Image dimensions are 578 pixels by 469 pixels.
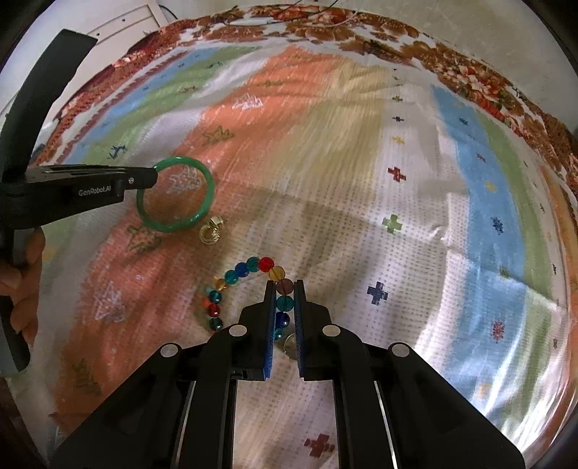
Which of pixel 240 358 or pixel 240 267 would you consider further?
pixel 240 267

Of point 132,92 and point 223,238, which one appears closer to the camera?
point 223,238

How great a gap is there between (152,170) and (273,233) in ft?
0.39

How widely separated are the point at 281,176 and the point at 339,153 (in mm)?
64

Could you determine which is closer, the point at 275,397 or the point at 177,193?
the point at 275,397

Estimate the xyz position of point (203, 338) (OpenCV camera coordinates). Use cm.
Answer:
(-5.7, 6.9, 13.2)

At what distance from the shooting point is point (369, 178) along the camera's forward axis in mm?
186

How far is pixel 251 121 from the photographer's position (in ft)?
0.76

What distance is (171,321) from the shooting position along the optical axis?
0.447 feet

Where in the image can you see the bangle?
(202, 211)

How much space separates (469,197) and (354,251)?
15.7 centimetres

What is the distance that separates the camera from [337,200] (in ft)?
0.58

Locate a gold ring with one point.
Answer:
(211, 232)

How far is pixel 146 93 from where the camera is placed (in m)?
0.30

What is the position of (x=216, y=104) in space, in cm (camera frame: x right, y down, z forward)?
(-9.7, -17.7, 25.0)

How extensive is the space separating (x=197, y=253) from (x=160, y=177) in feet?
0.34

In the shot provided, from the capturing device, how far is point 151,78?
339 millimetres

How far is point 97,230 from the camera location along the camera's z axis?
0.17 metres

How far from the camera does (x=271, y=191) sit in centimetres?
18.3
